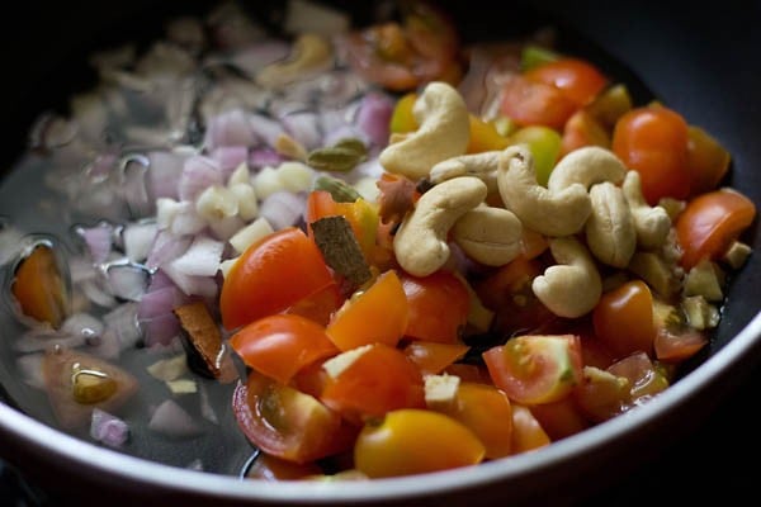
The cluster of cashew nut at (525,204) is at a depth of 336 mm.
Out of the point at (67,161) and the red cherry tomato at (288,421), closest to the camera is the red cherry tomato at (288,421).
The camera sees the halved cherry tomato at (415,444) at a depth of 298 mm.
